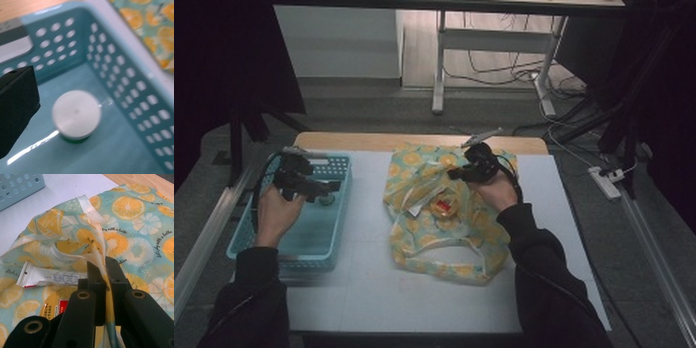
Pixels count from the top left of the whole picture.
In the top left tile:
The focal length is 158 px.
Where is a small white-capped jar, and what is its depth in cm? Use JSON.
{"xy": [75, 115], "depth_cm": 13.0}
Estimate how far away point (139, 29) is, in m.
0.254
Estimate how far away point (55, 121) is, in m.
0.126
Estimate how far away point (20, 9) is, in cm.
27.4
